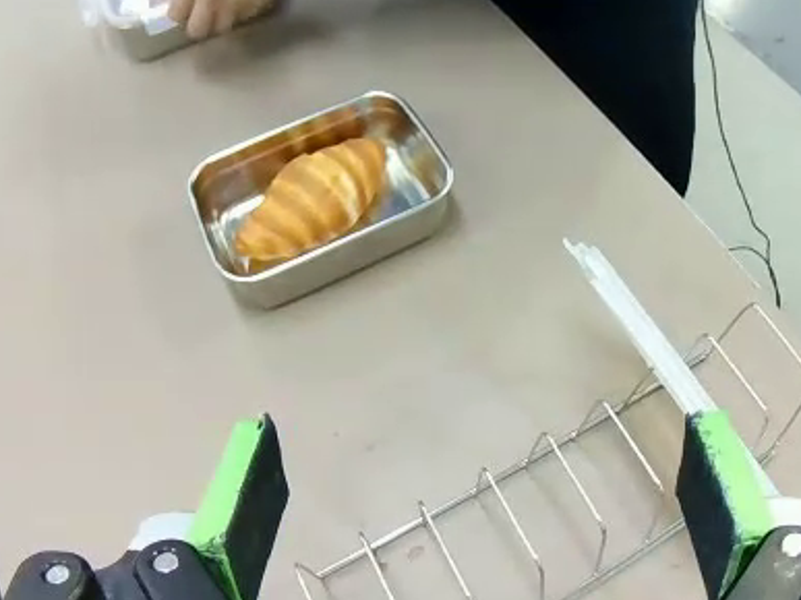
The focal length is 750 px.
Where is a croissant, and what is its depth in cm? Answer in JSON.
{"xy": [317, 197], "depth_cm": 55.8}
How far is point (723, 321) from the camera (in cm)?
51.5
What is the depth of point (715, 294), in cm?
52.9
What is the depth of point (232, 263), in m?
0.57
